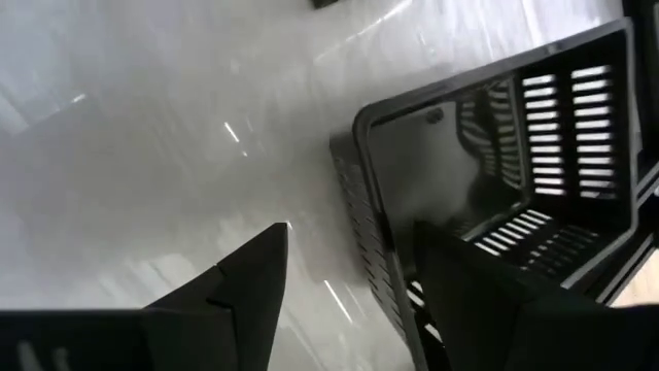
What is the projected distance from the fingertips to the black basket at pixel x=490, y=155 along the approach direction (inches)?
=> Approximately 3.9 in.
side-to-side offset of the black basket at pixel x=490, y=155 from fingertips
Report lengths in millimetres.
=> 86 mm to the right or so.
